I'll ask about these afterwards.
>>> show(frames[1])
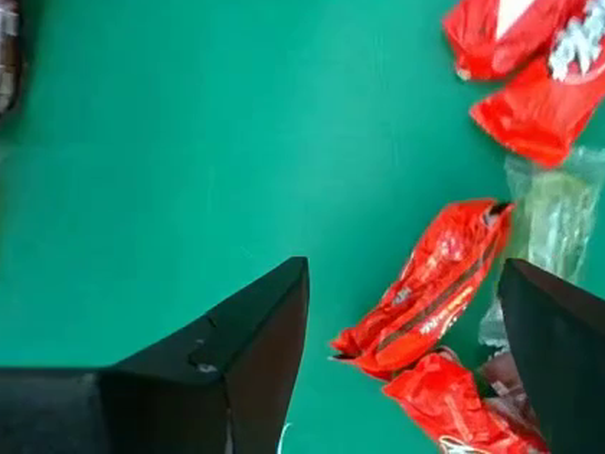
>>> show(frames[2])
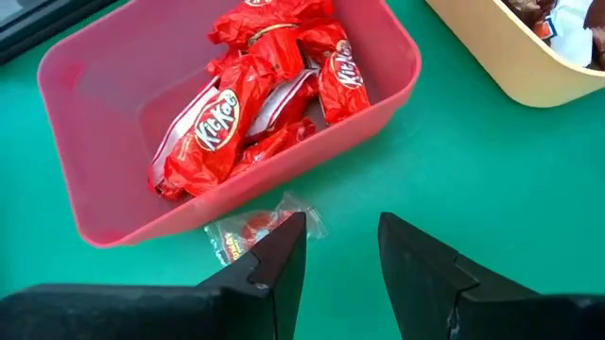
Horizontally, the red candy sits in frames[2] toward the left.
